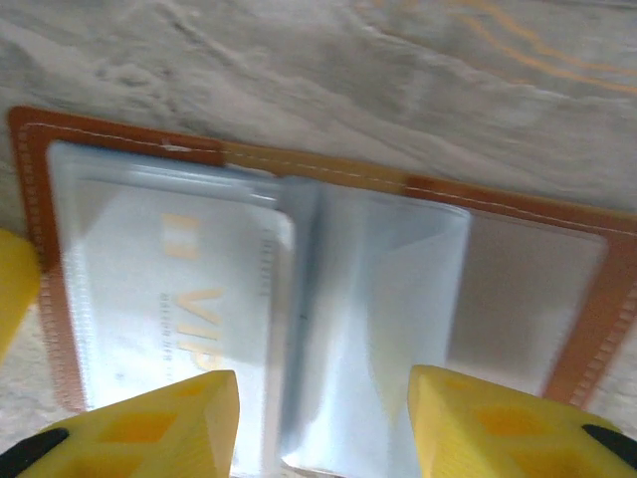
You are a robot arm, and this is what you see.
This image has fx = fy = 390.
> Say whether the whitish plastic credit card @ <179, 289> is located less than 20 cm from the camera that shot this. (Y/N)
Y
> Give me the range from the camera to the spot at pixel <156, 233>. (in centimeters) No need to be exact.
10 cm
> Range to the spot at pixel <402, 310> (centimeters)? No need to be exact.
10 cm
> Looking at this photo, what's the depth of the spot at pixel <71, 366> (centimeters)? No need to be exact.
14 cm
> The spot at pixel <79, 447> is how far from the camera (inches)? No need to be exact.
2 in
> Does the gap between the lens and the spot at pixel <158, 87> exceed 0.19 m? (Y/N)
N
